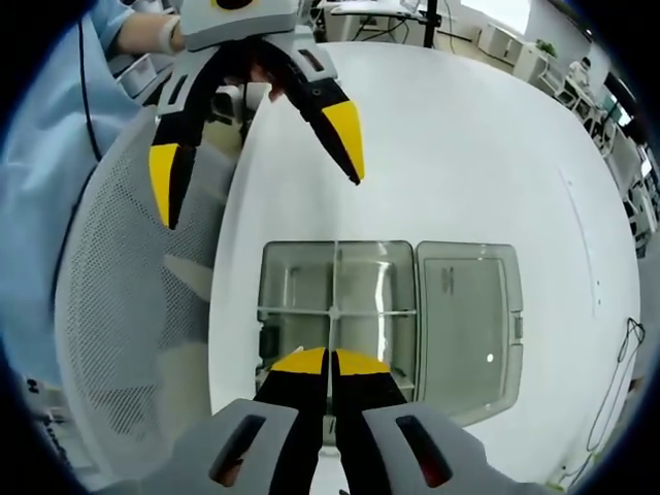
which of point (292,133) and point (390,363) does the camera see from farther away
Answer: Point (292,133)
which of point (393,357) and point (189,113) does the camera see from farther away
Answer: Point (393,357)
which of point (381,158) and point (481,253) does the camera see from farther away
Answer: Point (381,158)
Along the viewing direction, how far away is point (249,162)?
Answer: 10.3in
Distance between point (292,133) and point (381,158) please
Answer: 5.1in
